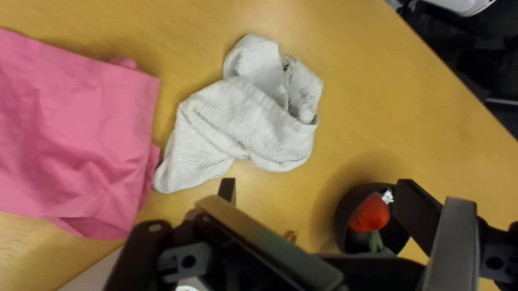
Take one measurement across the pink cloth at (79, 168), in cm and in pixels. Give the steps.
Physical size ≈ 21.7 cm
Endpoints: (79, 55), (79, 237)
Apparent size = 237 - 55 = 182 px
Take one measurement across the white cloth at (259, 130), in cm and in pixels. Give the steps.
Physical size ≈ 18.2 cm
Endpoints: (179, 103), (312, 149)
Apparent size = sqrt((312 - 179)^2 + (149 - 103)^2) = 141 px
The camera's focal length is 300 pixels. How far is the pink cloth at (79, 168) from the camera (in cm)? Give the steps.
Distance from the camera = focal length * physical size / apparent size = 300 * 21.7 / 182 = 35.8 cm
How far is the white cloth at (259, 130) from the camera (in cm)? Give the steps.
Distance from the camera = focal length * physical size / apparent size = 300 * 18.2 / 141 = 38.7 cm
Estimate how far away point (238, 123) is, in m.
0.38
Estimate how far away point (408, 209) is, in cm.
14.7
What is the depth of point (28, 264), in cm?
38.2
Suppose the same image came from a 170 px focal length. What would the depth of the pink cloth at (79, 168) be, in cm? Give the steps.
Distance from the camera = focal length * physical size / apparent size = 170 * 21.7 / 182 = 20.3 cm
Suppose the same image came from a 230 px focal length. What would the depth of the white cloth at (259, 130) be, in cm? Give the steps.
Distance from the camera = focal length * physical size / apparent size = 230 * 18.2 / 141 = 29.7 cm
